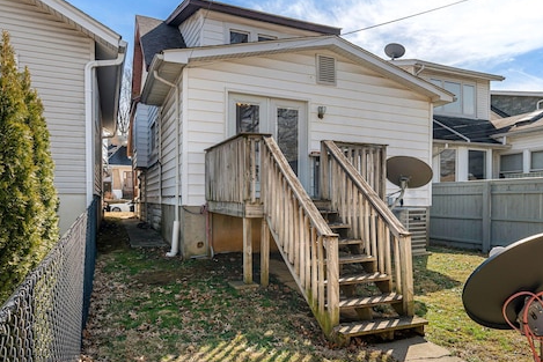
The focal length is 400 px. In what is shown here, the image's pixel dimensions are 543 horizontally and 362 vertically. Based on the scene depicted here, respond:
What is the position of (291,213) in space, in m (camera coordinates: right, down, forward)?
(0.26, 0.41, 5.01)

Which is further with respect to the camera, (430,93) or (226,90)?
(430,93)

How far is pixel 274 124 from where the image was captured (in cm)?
825

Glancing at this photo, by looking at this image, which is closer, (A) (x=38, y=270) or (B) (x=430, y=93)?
(A) (x=38, y=270)

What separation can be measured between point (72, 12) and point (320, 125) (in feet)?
17.1

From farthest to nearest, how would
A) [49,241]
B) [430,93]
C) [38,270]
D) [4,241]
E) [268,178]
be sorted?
[430,93] → [268,178] → [49,241] → [4,241] → [38,270]

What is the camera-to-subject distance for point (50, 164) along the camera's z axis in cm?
486

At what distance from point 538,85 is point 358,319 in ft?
68.3

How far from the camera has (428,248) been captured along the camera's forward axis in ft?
34.5

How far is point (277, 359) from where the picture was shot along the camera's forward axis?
3.63 metres

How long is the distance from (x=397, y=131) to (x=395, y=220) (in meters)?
5.32

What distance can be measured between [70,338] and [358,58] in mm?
7617

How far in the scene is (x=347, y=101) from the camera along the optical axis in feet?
29.1

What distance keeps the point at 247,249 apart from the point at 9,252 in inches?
129

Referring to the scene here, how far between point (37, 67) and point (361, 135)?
264 inches

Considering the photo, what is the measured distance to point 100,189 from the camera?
46.4 feet

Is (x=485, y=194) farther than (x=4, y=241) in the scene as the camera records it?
Yes

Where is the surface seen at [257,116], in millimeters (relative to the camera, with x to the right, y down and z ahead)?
(-266, -1315, 8166)

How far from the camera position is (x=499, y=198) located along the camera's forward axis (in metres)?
9.58

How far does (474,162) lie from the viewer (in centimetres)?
1471

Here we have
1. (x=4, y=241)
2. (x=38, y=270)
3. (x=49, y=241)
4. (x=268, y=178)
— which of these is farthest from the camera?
(x=268, y=178)

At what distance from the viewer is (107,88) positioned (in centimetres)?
1124

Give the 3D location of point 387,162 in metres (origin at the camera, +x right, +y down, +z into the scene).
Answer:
(2.29, -0.36, 7.69)
